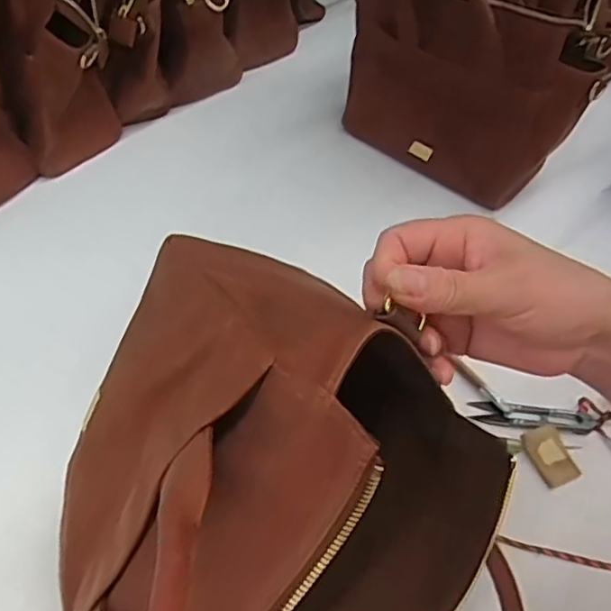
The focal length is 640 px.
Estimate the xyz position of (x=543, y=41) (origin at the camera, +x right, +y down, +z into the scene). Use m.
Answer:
(0.235, -0.260, 0.626)

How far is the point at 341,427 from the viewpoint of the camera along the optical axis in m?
0.265

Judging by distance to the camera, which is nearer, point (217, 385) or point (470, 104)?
point (217, 385)

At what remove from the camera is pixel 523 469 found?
523 millimetres

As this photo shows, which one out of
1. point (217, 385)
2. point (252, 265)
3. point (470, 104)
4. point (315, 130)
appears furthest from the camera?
point (315, 130)

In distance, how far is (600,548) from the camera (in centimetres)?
49.0

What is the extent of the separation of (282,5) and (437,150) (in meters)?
0.347

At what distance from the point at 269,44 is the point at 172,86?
19.9cm

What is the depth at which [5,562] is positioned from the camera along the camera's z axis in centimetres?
47.5

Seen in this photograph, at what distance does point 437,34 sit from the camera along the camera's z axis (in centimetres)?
69.0

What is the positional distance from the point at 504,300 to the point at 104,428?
0.239m

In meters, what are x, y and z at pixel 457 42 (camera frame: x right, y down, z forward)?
(0.162, -0.281, 0.677)

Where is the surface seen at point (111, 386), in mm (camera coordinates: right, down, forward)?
(-118, 49, 388)

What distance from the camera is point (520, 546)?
490 mm

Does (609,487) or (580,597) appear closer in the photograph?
(580,597)

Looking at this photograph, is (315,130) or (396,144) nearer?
(396,144)

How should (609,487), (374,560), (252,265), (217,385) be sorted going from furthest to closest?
(609,487), (252,265), (374,560), (217,385)

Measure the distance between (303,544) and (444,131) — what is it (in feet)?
1.910

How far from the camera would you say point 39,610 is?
46.5 cm

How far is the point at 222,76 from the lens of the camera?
0.868 meters

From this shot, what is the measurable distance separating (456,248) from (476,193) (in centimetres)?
49.6

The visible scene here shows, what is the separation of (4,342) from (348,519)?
64.5 cm

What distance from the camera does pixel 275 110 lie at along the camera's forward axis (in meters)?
0.904
